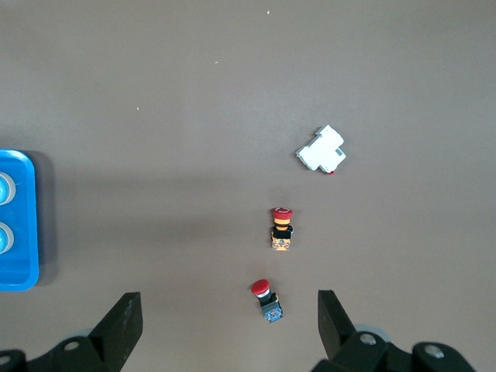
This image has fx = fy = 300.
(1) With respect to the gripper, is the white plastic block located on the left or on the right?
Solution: right
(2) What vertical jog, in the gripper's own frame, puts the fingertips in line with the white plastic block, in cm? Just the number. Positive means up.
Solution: 7.4
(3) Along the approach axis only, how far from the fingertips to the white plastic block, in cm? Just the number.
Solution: 39.0
